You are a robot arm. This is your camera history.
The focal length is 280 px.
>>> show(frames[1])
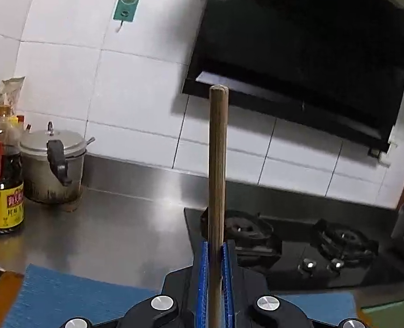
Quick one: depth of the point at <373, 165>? Roughly 1107 mm.
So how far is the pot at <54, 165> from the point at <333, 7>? Roughly 941 mm.
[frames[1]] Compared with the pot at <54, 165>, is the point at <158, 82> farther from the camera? Yes.
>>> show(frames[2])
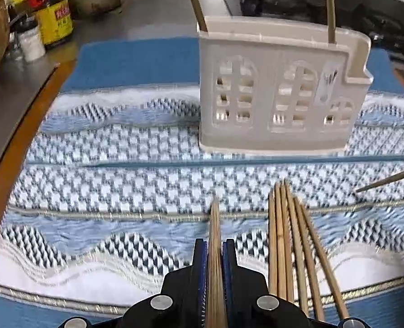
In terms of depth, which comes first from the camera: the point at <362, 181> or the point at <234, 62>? The point at <234, 62>.
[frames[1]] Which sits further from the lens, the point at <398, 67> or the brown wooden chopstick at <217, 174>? The point at <398, 67>.
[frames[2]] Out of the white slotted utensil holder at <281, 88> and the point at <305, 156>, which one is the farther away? The point at <305, 156>.
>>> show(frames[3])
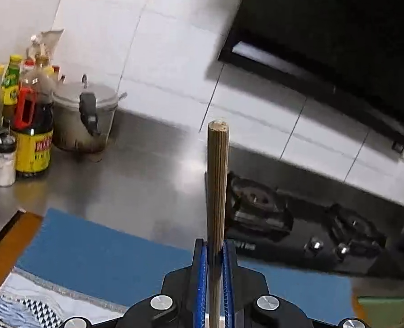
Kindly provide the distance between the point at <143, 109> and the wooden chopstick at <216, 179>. Roughly 915 mm.
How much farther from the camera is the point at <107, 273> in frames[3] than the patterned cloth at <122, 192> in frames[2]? 126 mm.
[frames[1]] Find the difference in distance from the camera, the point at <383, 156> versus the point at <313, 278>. Roughly 432 mm.
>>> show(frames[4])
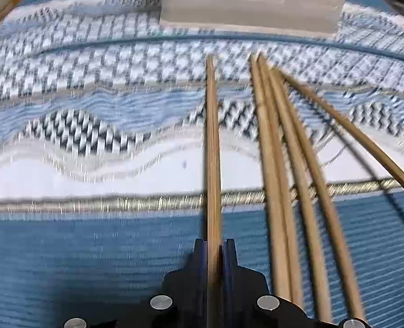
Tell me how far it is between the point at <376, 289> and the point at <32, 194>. Roughly 214 mm.
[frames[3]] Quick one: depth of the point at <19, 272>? Roughly 342 mm.
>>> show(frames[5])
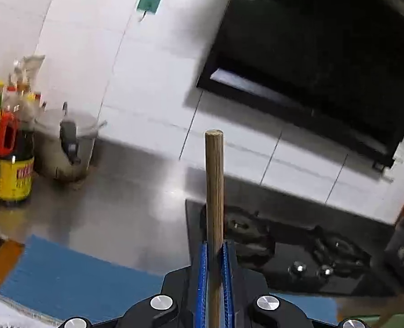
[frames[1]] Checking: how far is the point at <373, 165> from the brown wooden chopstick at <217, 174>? Roughly 1271 mm.
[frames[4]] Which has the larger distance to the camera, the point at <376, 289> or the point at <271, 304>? The point at <376, 289>.
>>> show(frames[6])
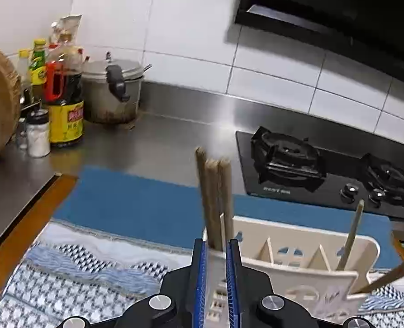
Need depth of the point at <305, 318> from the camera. Roughly 67 mm.
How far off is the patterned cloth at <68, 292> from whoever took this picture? Roughly 295 mm.
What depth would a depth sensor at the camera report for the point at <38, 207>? Roughly 443 mm.
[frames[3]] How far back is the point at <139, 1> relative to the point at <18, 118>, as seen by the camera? Roughly 277 mm.
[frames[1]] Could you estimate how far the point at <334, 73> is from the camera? Roughly 886 mm.
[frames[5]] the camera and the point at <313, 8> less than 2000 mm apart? Yes.
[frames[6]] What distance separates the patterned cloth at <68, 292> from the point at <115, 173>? Roughly 281 mm.
